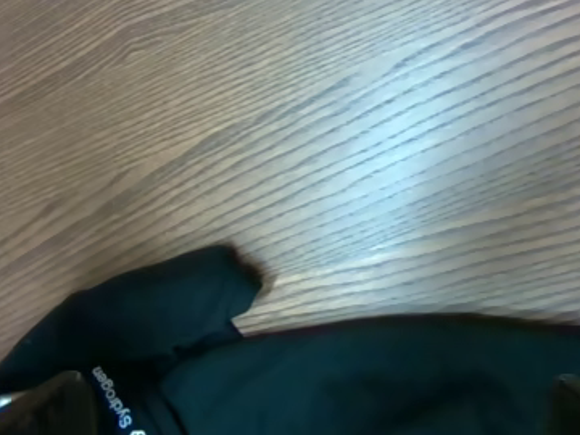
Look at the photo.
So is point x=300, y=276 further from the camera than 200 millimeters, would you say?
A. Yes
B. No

A

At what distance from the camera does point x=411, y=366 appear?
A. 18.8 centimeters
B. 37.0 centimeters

B

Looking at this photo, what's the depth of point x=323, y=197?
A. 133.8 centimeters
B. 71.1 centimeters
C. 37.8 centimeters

C

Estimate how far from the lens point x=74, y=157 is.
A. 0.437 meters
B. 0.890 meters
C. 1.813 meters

A

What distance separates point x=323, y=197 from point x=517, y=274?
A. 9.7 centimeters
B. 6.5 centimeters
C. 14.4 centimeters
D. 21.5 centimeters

C

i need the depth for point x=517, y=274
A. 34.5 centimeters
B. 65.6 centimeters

A

